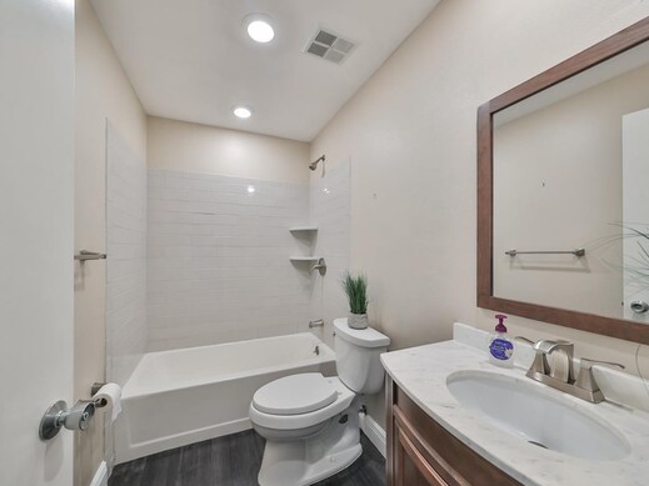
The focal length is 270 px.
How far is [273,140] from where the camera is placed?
283 centimetres

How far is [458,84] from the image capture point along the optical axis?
127cm

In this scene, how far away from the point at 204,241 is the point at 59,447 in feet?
7.10

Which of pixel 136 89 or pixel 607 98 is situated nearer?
pixel 607 98

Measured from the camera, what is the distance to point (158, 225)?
2.42m

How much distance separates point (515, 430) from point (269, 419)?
1074 mm

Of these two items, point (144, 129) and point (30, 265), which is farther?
point (144, 129)

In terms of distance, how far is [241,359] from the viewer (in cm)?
259

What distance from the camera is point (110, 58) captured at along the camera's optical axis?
5.14ft

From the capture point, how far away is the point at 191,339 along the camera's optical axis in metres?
2.49

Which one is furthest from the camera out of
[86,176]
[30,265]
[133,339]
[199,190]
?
[199,190]

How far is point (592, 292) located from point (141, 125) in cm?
297

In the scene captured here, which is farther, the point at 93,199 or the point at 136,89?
the point at 136,89

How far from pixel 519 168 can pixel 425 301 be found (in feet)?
2.42

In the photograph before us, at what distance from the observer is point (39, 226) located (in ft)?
1.63

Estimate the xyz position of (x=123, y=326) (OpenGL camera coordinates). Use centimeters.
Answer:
(-137, -57, -179)

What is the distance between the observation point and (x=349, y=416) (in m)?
1.68

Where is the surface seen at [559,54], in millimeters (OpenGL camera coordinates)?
(788, 636, -924)

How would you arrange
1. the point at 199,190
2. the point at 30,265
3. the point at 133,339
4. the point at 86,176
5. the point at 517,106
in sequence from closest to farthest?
the point at 30,265 → the point at 517,106 → the point at 86,176 → the point at 133,339 → the point at 199,190

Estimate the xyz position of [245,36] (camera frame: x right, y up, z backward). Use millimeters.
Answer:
(-450, 1169, -1514)

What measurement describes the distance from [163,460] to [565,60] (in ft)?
9.05

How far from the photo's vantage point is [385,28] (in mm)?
1479

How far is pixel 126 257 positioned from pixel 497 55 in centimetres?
243
